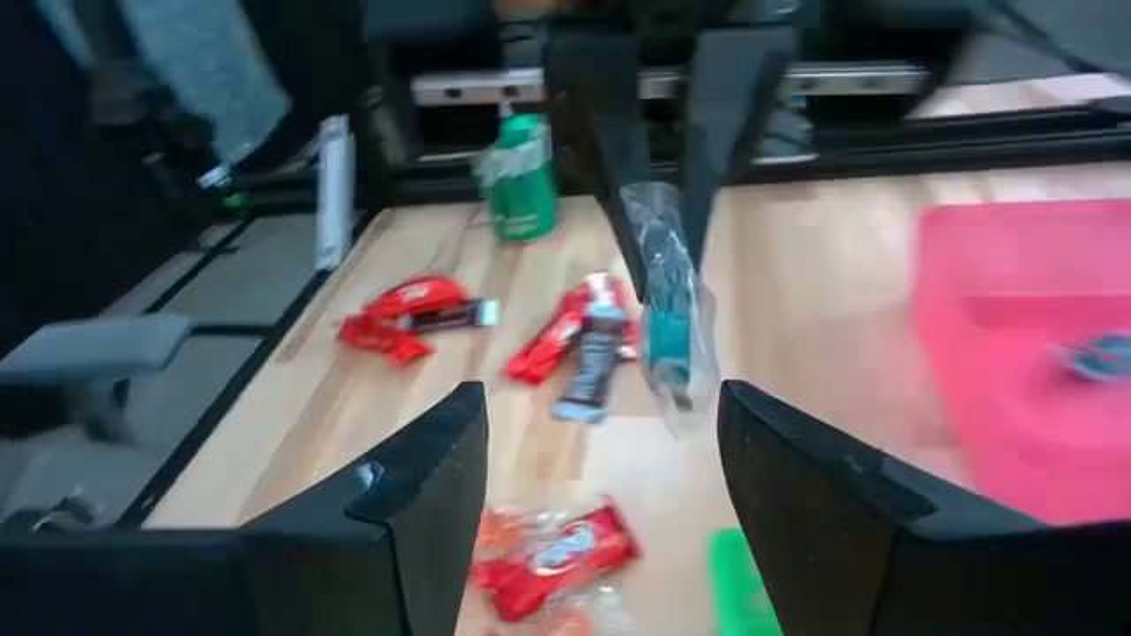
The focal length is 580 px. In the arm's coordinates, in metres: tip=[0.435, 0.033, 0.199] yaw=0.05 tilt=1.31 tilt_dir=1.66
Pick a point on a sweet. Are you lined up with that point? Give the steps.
Sweet: pixel (668, 310)
Where the gripper would land if it went straight down: below the image
Gap right in the image ≈ 0.015 m
Gap up in the image ≈ 0.043 m
Image right, in the arm's axes = (cos(yaw), sin(yaw)) = (cos(0.05), sin(0.05)) = (0.999, 0.050)
Image up, in the arm's axes = (-sin(yaw), cos(yaw)) = (-0.050, 0.999)
Move = gap right × image right + gap up × image up = 0.015 × (0.999, 0.050) + 0.043 × (-0.050, 0.999) = (0.013, 0.044) m
Goal = tip + move = (0.435, 0.033) + (0.013, 0.044) = (0.448, 0.077) m
Length of the move = √(0.013² + 0.044²) = 0.046 m
Lined up (within 0.02 m)? 0.046 ≥ 0.02, so no
